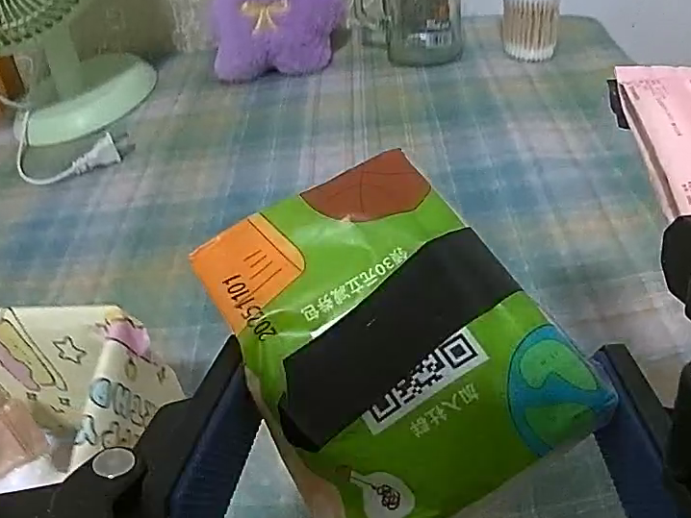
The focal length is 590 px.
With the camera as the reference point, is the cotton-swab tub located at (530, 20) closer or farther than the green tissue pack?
Farther.
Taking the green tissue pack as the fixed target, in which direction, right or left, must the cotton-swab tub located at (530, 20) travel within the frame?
Left.
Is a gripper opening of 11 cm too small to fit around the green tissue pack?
No.
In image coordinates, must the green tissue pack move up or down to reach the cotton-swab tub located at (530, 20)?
Up.
